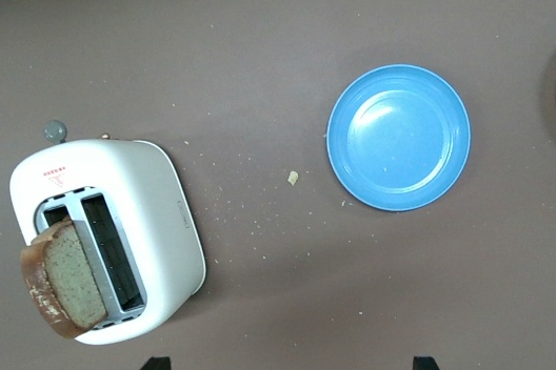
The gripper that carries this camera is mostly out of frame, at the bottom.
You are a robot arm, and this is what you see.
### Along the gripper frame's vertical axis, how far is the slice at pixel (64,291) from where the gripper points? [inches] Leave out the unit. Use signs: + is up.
-1.2

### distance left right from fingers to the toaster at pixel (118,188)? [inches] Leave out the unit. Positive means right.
-7.8

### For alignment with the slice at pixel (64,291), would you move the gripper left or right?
left

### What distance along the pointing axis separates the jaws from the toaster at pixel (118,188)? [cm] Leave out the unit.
26.3

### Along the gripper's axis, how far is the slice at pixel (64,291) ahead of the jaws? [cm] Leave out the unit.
21.1

